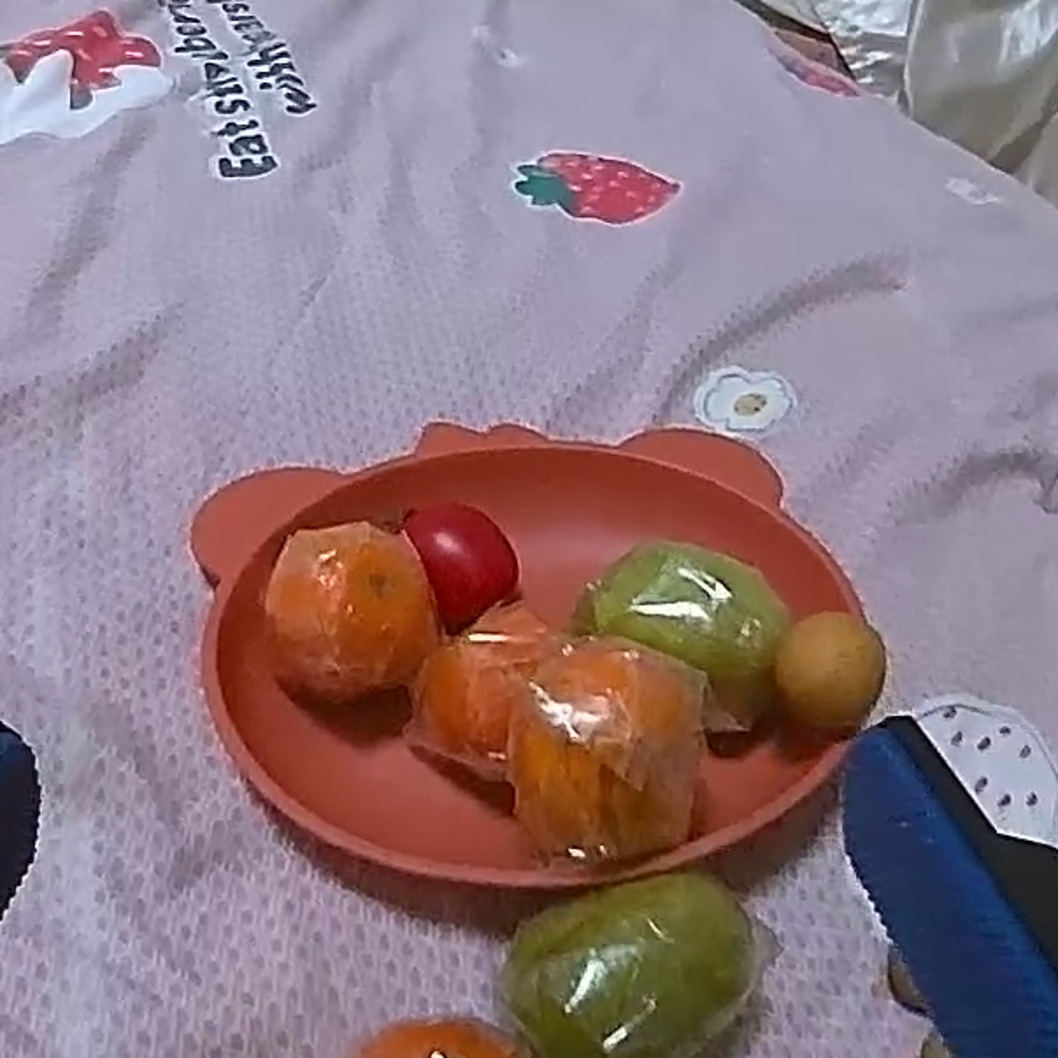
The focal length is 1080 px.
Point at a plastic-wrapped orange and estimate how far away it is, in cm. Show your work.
Pixel: (351, 607)
Endpoints: (335, 526), (365, 696)
Apparent size = √((365 - 335)² + (696 - 526)²) = 173 px
Actual size ≈ 3.9 cm
Distance = focal length · actual size / apparent size = 1080 · 3.9 / 173 = 24.3 cm
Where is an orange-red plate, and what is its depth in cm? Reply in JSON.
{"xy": [343, 774], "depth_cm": 23.3}
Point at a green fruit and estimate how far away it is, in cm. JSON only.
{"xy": [625, 981], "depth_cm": 17.2}
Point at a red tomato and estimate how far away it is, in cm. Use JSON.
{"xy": [469, 560], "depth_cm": 26.6}
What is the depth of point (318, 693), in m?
0.241
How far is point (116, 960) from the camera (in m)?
0.187
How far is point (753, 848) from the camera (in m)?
0.227
